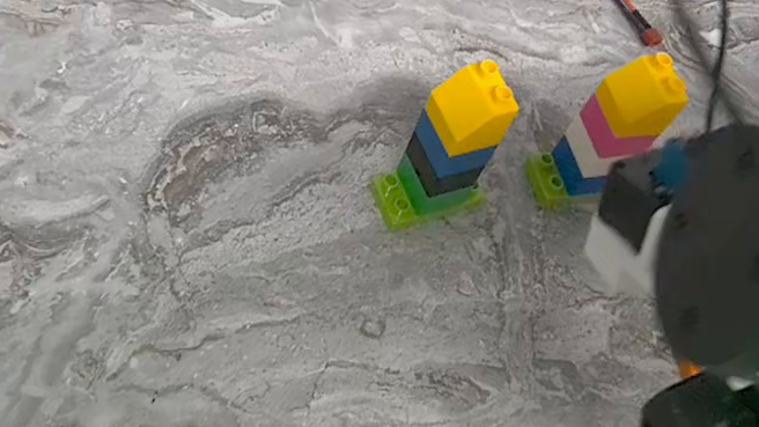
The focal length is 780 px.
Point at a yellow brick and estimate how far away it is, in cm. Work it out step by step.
Position in the image: (471, 104)
Endpoints: (435, 129), (511, 91)
Size in pixels = √((511 - 435)² + (129 - 91)²) = 85 px
Actual size ≈ 4.2 cm
Distance from the camera = focal length · actual size / size in pixels = 780 · 4.2 / 85 = 38.5 cm
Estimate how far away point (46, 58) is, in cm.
46.1
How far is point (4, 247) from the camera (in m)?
0.397
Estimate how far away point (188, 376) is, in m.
0.385
